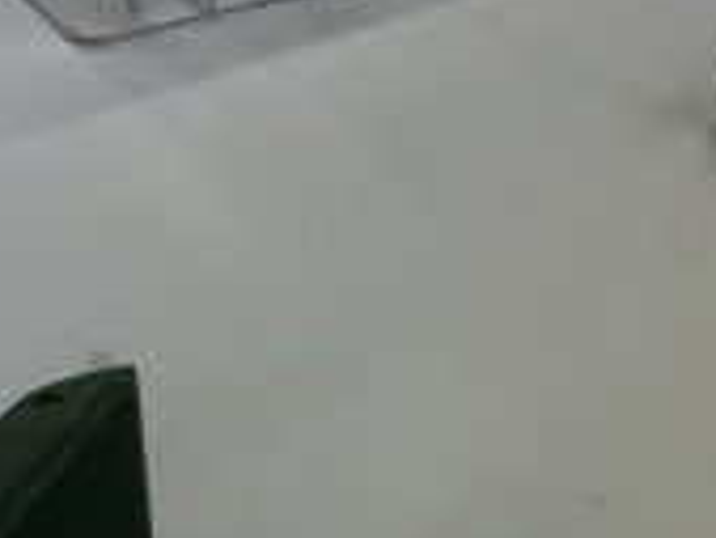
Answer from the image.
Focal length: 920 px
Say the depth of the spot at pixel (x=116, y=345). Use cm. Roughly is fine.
19

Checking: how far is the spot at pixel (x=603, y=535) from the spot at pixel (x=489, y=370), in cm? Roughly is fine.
4

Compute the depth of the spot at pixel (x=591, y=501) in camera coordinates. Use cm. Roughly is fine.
17

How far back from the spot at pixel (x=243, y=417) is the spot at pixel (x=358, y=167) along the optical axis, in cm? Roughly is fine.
7

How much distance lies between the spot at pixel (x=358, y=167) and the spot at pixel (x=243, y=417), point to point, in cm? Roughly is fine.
9

